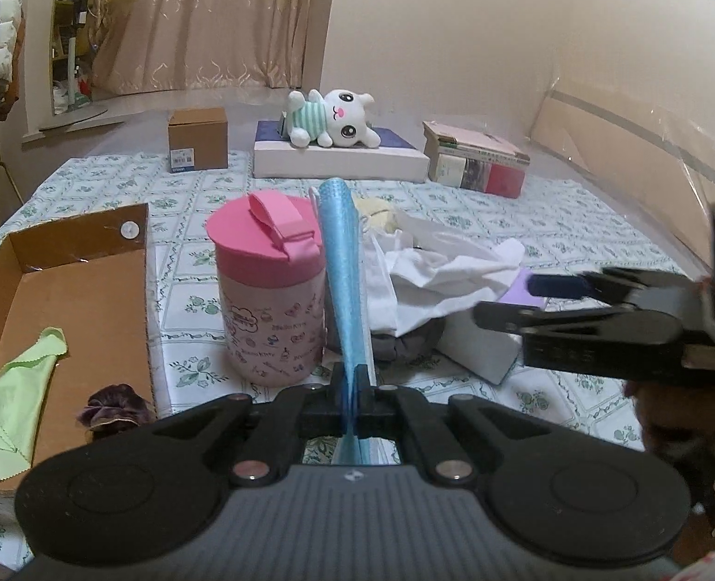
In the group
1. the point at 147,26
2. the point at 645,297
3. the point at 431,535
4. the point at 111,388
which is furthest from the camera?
the point at 147,26

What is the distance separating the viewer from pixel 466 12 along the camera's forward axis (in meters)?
1.19

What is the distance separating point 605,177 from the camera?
1259 millimetres

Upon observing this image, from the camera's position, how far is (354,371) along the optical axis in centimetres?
13.6

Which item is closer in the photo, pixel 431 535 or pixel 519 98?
pixel 431 535

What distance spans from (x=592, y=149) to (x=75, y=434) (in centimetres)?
194.7

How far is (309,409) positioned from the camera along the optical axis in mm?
96

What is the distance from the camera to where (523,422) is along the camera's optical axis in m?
0.07

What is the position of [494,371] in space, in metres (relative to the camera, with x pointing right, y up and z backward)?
(0.127, -0.075, -0.297)

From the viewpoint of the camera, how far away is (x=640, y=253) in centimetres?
68.5

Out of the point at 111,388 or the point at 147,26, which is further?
the point at 147,26

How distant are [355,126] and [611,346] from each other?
0.61 metres

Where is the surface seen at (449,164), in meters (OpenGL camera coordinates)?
(0.201, 0.276, -0.706)

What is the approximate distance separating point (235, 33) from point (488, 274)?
2.19 m

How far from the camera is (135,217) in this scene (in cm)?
35.7

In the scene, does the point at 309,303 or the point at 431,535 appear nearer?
the point at 431,535

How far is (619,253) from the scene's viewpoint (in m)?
0.64

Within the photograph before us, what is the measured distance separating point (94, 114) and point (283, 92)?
1.05m

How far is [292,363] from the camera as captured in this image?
27.1 cm

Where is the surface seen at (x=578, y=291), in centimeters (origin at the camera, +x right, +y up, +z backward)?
(16.5, -0.1, -22.0)

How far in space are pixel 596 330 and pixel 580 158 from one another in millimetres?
1738

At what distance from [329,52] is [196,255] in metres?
1.27

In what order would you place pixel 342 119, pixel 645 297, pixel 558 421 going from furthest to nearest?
1. pixel 342 119
2. pixel 558 421
3. pixel 645 297
